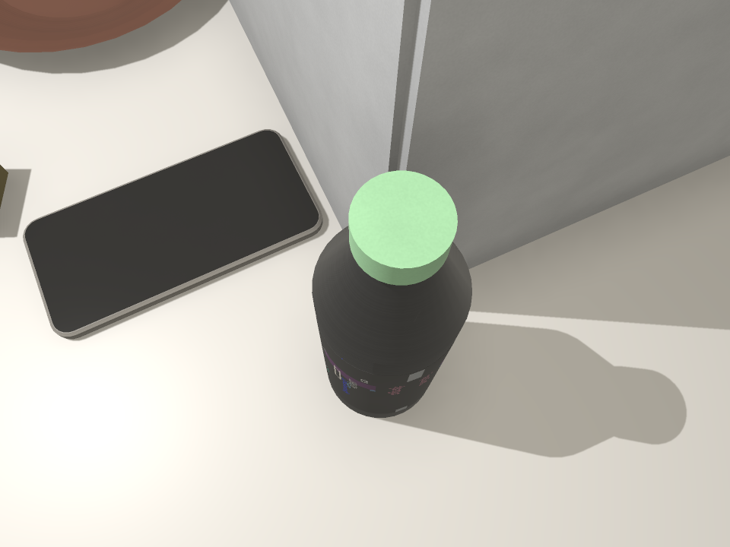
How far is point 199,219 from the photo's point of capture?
35.6 cm

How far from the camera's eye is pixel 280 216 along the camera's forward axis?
357mm

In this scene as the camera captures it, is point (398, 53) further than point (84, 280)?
No

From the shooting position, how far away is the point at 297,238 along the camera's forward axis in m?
0.35

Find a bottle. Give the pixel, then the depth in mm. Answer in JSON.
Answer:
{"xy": [391, 296], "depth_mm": 185}

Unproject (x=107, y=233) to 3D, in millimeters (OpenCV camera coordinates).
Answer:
(-148, -23, 352)

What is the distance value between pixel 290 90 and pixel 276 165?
4.9cm

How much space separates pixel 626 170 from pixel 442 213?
0.634 ft

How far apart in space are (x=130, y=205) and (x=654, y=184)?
31.1cm

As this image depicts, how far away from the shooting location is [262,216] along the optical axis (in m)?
0.36

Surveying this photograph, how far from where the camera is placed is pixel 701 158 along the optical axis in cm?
36.3

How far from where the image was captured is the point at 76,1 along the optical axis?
420 mm

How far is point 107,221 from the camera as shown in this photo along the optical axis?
0.35 meters

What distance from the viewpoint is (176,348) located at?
1.103 ft

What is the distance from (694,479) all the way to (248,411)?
234 mm

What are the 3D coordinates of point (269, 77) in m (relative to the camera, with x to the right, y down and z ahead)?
(-0.061, -0.126, 0.394)

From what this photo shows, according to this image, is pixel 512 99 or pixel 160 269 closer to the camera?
pixel 512 99

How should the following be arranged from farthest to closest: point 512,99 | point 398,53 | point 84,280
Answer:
1. point 84,280
2. point 512,99
3. point 398,53
